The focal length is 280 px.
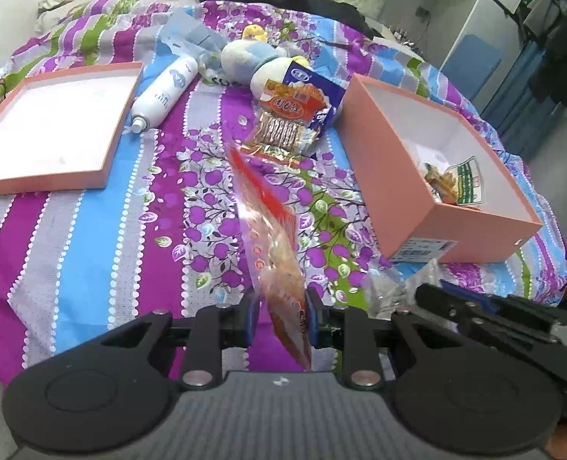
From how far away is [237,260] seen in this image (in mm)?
308

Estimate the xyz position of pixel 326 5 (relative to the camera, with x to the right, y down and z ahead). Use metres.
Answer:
(0.163, -0.842, 0.816)

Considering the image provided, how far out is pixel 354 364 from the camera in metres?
0.066

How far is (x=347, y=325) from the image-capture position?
0.091 metres

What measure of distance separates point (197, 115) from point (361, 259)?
351mm

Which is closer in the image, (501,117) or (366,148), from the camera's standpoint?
(366,148)

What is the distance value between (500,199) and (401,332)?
540mm

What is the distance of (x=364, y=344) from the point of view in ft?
0.249

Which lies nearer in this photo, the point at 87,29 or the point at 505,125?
the point at 87,29

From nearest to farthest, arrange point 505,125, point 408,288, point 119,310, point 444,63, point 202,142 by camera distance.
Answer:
point 408,288, point 119,310, point 202,142, point 444,63, point 505,125

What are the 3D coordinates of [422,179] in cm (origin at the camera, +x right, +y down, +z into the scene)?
(15.5, -5.6, 28.9)

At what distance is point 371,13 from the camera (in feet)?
5.070

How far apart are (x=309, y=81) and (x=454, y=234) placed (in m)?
0.337

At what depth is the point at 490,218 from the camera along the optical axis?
0.298m

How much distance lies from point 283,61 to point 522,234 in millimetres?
509

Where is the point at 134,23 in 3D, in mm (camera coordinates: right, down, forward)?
(-406, -563, 541)

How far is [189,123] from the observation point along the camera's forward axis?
1.403ft

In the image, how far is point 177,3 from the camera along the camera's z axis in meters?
0.687

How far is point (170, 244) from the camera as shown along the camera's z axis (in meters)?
0.292

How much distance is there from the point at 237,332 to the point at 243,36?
1.839ft

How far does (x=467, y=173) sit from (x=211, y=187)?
0.463m

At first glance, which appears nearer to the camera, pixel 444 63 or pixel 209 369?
pixel 209 369

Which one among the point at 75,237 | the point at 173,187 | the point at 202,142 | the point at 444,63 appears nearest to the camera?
the point at 75,237
